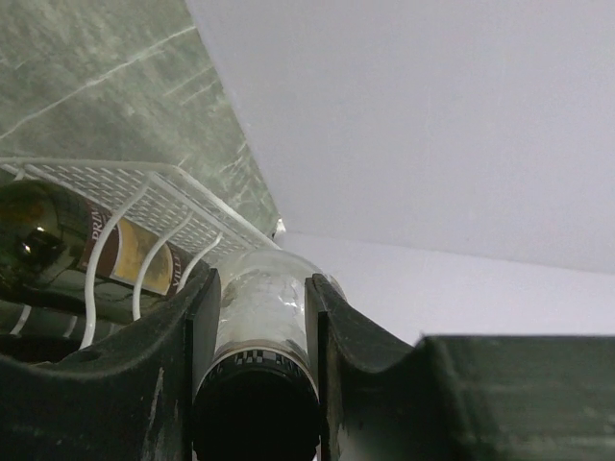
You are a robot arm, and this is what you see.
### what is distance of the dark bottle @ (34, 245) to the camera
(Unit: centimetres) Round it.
22 centimetres

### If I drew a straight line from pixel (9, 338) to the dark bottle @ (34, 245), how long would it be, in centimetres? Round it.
6 centimetres

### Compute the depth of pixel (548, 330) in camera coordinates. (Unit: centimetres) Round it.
54 centimetres

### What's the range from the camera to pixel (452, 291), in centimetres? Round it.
60 centimetres

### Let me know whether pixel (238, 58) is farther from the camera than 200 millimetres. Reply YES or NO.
YES

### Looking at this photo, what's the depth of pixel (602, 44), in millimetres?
350 millimetres

